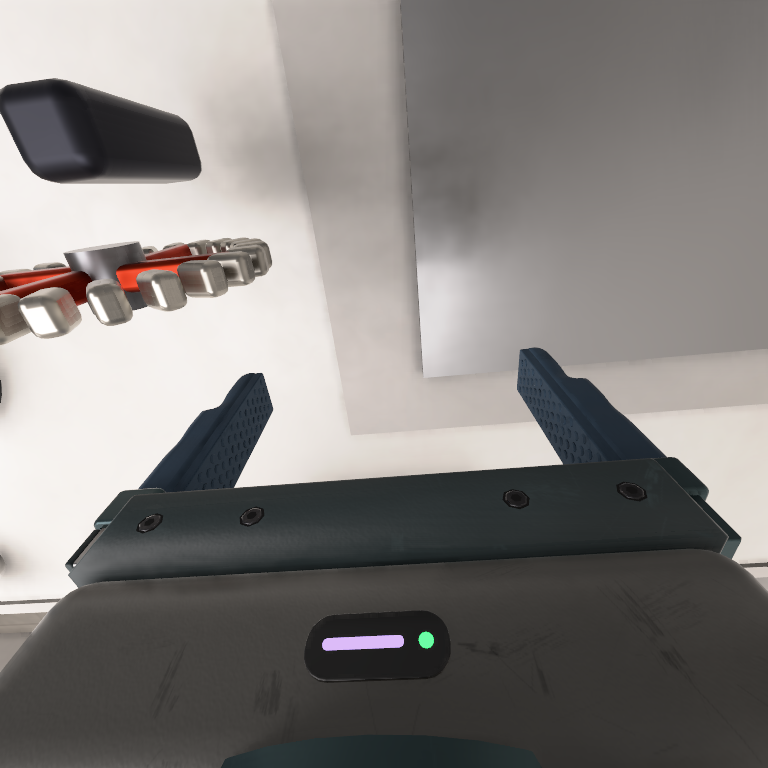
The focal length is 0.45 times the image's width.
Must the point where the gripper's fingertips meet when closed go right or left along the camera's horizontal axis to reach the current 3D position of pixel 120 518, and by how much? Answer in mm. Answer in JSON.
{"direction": "left", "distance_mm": 57}

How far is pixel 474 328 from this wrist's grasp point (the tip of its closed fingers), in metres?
0.140

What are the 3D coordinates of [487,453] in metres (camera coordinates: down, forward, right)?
(0.068, 0.358, 0.101)

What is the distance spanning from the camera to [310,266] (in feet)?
0.905

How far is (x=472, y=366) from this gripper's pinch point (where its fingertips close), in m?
0.149

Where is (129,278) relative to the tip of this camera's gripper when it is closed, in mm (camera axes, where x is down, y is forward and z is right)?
(-39, -21, -102)

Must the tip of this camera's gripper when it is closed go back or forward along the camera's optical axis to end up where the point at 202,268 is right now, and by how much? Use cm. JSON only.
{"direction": "back", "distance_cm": 4.4}

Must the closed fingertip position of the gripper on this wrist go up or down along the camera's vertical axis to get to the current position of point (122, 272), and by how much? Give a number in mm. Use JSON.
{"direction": "up", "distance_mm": 41}

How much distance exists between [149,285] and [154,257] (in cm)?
6.8

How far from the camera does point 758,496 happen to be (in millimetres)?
380

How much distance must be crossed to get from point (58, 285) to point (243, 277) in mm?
61

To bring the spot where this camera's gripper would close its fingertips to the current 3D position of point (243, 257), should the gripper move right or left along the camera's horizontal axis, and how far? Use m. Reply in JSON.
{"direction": "left", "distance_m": 0.054}

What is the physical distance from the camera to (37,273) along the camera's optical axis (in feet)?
0.503

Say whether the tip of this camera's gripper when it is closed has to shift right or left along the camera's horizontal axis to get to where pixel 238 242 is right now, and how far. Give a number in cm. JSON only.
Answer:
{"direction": "left", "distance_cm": 7.0}

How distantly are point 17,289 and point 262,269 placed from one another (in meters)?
0.076

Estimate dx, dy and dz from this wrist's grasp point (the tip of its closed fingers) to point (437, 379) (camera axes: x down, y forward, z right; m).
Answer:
(-0.002, 0.151, 0.043)

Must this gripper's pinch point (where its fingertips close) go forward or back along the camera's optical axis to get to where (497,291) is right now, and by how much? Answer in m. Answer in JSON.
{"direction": "forward", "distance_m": 0.103}

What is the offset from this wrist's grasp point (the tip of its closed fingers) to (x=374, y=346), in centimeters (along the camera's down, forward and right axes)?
(-2.9, 13.7, -1.1)

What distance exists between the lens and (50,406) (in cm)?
33.9

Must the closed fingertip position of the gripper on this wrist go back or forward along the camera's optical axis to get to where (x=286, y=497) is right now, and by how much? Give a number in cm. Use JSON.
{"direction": "back", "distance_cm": 8.9}
